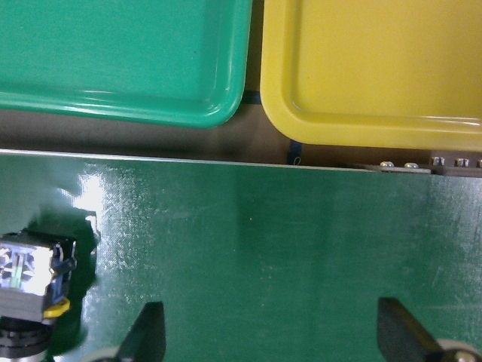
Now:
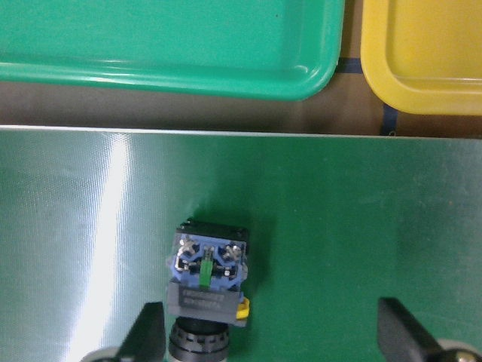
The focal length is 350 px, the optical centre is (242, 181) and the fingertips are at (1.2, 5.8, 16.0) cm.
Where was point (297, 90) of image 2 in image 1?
[207, 118]
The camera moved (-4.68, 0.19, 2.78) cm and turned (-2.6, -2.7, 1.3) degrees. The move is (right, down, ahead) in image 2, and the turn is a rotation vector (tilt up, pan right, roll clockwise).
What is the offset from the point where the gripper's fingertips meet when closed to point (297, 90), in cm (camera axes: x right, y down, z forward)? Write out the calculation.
Match in image 1: (207, 118)
Lens distortion: small
Corrected for the turn = (207, 118) rotated by (2.6, 2.7, -1.3) degrees = (222, 102)
Parallax in x = 222 - 297 = -75 px
Pixels from centre = 222 - 242 = -20 px
Depth = (focal length × move right - pixels from centre × move ahead) / parallax = (350 × (-4.68) - (-20) × 2.78) / (-75) = (-1638 - (-55.6)) / (-75) = -1582.4 / (-75) = 21.1 cm
Right of the camera = (x - centre x) × depth / focal length = (297 - 242) × 21.1 / 350 = 3.3 cm
Down from the camera = (y - centre y) × depth / focal length = (90 - 181) × 21.1 / 350 = -5.5 cm
From the fingertips = (right, down, depth) - fingertips = (3.3, -5.5, 21.1) - (1.2, 5.8, 16.0) = (2.1, -11.3, 5.1) cm
If I closed now, would that point be between the fingertips? no
